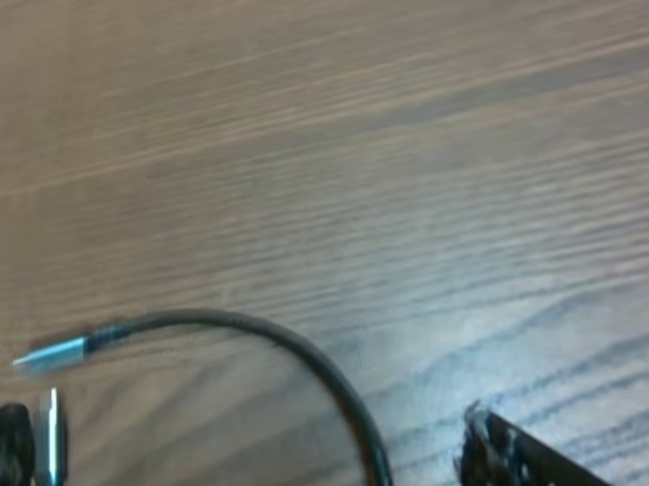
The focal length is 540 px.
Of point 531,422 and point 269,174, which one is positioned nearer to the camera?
point 531,422

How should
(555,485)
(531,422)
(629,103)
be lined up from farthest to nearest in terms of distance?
(629,103), (531,422), (555,485)

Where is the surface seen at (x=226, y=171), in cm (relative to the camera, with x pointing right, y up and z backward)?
(-4.1, 3.0, -22.2)

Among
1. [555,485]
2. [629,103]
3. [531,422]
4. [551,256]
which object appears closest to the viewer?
[555,485]

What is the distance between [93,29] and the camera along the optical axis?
26.2cm

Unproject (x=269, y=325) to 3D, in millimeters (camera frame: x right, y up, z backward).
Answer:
(-20, -30, -195)

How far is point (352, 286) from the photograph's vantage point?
19.9 cm

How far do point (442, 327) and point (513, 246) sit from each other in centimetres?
4.0

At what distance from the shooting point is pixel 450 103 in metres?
0.230

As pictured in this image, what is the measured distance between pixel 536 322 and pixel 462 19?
0.139m

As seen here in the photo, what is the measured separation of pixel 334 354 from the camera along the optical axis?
0.622 feet

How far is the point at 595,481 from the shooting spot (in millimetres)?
73

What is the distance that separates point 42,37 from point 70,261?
133mm

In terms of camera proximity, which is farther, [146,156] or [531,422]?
[146,156]

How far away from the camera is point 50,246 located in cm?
21.2

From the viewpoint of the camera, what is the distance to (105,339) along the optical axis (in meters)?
0.195

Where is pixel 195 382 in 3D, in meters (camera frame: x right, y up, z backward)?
(-0.046, -0.050, -0.187)

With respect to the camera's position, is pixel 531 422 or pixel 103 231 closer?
pixel 531 422

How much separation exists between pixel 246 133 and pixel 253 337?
89mm

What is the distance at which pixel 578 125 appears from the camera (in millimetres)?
222

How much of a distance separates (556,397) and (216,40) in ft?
0.671

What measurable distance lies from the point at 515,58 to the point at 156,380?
0.638 feet

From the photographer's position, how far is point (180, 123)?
0.768 feet
